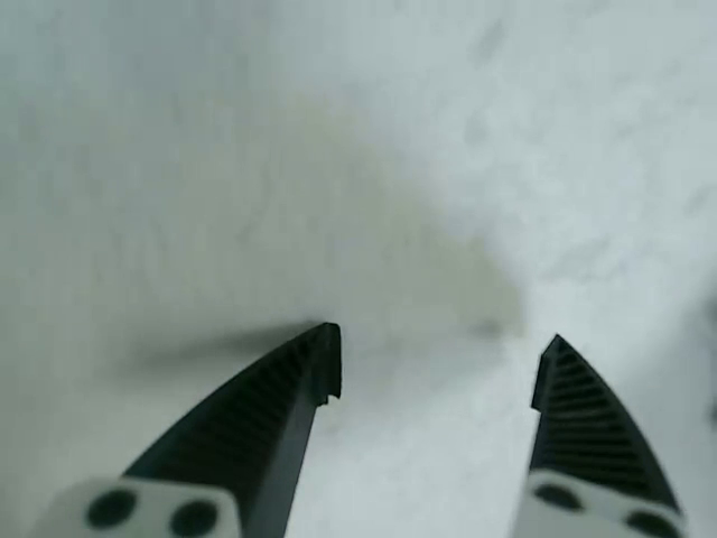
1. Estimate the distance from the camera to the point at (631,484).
Its depth is about 7.9 cm.
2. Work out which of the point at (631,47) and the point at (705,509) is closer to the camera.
Going with the point at (631,47).
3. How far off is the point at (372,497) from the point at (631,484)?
That's roughly 6.8 cm.
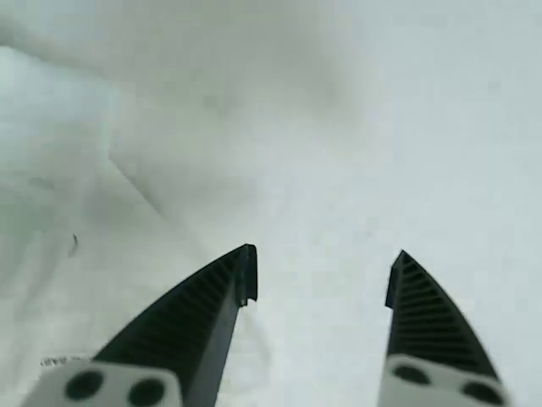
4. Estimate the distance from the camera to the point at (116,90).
Its depth is about 17.5 cm.
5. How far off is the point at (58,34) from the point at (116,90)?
That's roughly 3.3 cm.
